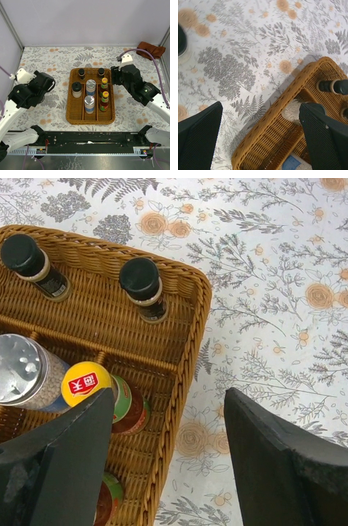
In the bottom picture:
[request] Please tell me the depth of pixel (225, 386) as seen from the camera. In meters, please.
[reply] about 0.404 m
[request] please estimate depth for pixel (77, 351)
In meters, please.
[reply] about 0.397 m
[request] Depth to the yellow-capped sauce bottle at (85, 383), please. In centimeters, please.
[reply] about 20.3 cm
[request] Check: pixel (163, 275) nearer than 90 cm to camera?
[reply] yes
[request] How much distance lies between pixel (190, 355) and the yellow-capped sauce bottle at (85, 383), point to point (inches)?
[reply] about 6.5 in
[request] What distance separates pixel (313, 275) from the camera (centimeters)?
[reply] about 44.8 cm
